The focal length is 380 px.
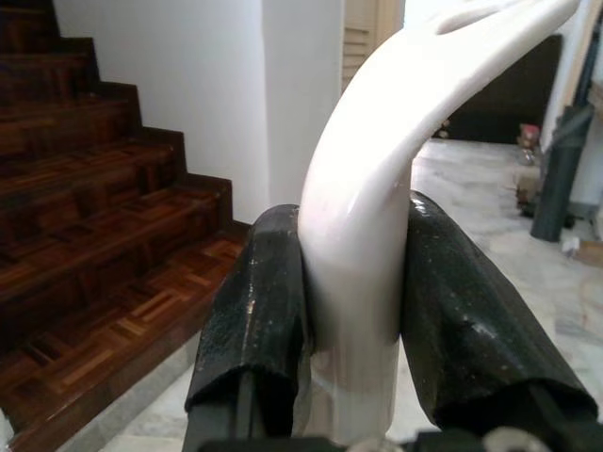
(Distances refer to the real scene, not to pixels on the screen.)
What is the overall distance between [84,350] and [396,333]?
1.095 m

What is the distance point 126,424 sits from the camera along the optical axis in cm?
98.2

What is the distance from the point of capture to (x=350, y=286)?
6.8 centimetres

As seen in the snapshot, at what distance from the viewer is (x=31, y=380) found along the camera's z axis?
89.6cm

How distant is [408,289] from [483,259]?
1.4 centimetres

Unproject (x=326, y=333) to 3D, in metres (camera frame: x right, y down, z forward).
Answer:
(0.005, 0.022, 0.074)

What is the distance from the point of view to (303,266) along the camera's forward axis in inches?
2.74

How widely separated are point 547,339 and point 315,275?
1.80 inches

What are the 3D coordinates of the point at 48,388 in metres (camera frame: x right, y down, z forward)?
(-0.583, 0.386, 0.878)

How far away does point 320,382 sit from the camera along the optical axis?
0.082 metres

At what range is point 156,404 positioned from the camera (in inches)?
41.07

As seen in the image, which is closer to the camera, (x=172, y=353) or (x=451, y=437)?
(x=451, y=437)

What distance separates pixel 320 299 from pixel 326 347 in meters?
0.012

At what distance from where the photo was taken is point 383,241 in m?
0.064

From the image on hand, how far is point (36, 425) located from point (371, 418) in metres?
0.998

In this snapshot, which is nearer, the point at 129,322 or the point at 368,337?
the point at 368,337

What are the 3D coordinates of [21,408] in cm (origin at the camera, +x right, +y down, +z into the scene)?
(-61.3, 41.0, 83.6)

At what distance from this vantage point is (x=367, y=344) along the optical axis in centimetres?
7.6

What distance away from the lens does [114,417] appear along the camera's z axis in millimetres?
939

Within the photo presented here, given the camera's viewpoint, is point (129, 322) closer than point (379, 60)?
No

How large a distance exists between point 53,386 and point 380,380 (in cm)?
105.0
